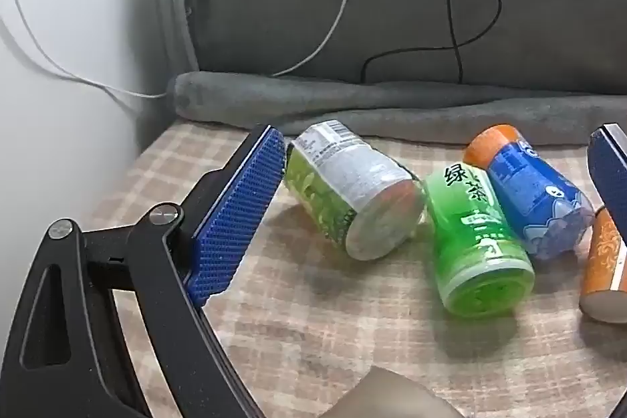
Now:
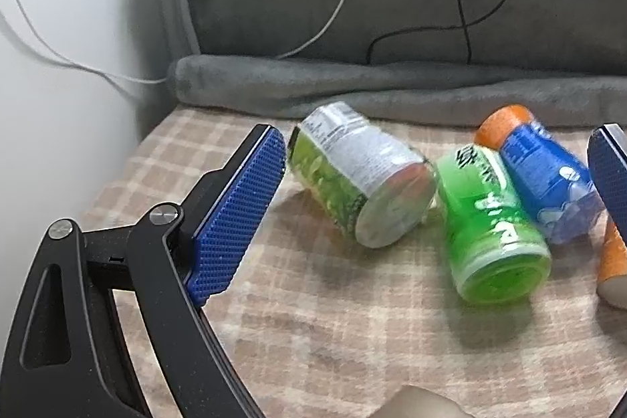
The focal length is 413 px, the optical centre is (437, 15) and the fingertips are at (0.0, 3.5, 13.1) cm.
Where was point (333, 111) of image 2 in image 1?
[326, 129]
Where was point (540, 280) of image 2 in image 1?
[523, 294]
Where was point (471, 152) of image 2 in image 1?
[459, 169]
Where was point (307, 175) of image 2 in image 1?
[300, 190]
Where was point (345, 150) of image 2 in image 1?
[336, 166]
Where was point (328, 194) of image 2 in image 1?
[320, 209]
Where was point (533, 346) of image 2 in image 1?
[516, 357]
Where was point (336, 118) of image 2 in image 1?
[329, 136]
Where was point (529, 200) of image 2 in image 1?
[514, 217]
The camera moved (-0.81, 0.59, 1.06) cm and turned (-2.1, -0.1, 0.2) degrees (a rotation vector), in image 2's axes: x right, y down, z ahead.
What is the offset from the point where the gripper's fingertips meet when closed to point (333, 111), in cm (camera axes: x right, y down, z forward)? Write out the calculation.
In image 1: (326, 129)
Lens distortion: small
Corrected for the turn = (326, 129) rotated by (2.1, 0.1, -0.2) degrees = (328, 113)
Disparity in x = 328 − 333 = -5 px, too small to triangulate
Depth ≈ 30.4 cm
Right of the camera ≈ -8.0 cm
Down from the camera ≈ 7.4 cm
Offset = (right, down, depth) − fingertips = (-8.0, 7.4, 30.4) − (0.0, 3.5, 13.1) = (-8.0, 3.9, 17.3) cm
Between the fingers? no
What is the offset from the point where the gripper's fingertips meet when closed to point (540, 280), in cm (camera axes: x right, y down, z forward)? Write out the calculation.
In image 1: (523, 294)
Lens distortion: too large to triangulate
Depth ≈ 22.5 cm
Right of the camera ≈ 6.8 cm
Down from the camera ≈ 17.5 cm
Offset = (right, down, depth) − fingertips = (6.8, 17.5, 22.5) − (0.0, 3.5, 13.1) = (6.8, 14.0, 9.4) cm
Between the fingers? no
